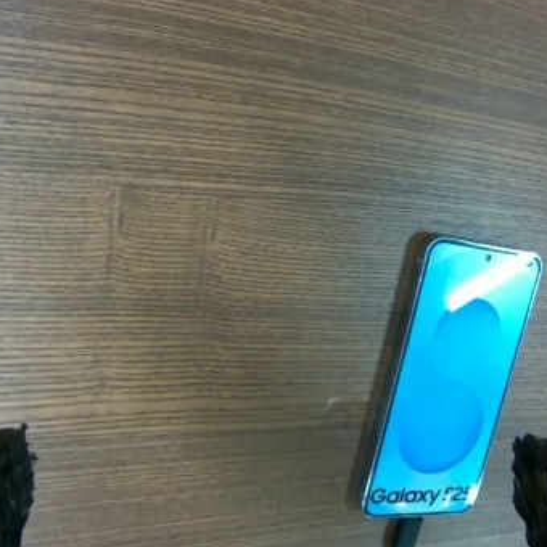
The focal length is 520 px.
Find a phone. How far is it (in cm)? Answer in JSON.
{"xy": [478, 277], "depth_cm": 25.1}
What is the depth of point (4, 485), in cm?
8.7
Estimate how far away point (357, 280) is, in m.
0.238
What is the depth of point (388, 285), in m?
0.245
